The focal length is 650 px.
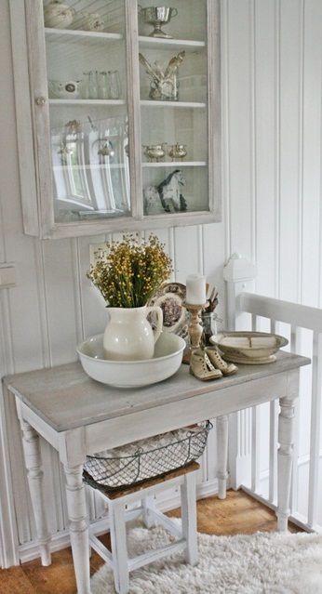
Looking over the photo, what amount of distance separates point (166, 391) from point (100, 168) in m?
0.73

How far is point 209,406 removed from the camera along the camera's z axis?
2066mm

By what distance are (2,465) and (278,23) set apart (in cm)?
199

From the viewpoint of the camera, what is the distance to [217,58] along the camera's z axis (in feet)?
7.33

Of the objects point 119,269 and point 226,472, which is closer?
point 119,269

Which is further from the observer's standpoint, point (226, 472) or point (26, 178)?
point (226, 472)

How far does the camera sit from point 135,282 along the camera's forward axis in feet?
6.70

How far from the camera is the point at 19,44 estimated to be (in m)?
1.94

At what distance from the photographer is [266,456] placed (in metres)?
2.97

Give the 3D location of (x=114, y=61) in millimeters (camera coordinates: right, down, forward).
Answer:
(-144, -736, 2045)

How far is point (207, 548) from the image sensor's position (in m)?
2.35

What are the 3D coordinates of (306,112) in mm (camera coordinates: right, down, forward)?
(619, -783, 2779)

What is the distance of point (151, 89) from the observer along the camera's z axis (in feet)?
7.04

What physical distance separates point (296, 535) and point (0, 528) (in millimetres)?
1068

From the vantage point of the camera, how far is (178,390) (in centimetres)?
200

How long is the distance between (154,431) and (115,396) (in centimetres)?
16

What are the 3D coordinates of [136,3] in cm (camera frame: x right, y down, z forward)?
(-8, -91, 203)

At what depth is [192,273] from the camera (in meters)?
2.58

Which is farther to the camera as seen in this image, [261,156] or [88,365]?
[261,156]

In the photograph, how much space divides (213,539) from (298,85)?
6.05 feet

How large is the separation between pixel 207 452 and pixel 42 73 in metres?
1.65
